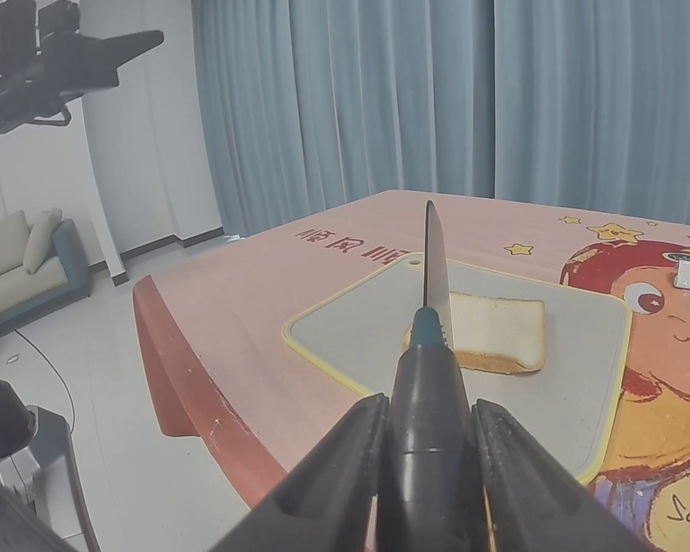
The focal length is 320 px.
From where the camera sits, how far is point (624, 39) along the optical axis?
488 mm

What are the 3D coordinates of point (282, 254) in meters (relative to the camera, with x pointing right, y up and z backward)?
(-0.091, 0.030, -0.466)

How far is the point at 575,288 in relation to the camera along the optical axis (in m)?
0.246

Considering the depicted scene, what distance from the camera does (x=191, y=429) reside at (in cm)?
20.2

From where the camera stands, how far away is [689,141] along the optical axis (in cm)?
46.8

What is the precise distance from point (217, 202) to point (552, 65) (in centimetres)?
324.6

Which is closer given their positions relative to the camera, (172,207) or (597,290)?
(597,290)

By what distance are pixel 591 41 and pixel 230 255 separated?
110.5cm

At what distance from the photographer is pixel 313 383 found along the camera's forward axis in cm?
22.2

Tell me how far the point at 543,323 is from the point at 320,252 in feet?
1.020

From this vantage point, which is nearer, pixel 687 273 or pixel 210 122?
pixel 687 273

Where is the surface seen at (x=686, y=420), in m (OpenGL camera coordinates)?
(0.184, -0.093, -0.104)

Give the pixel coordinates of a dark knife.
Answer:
(433, 272)

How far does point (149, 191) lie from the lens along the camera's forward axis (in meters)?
3.160

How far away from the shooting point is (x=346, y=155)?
157.0cm

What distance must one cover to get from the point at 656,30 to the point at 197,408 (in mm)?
1193

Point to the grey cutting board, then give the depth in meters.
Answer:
(359, 332), 0.262 meters

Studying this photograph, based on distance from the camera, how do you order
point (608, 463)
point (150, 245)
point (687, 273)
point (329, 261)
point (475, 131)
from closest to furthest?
point (608, 463), point (687, 273), point (329, 261), point (475, 131), point (150, 245)

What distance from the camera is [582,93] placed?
671 mm
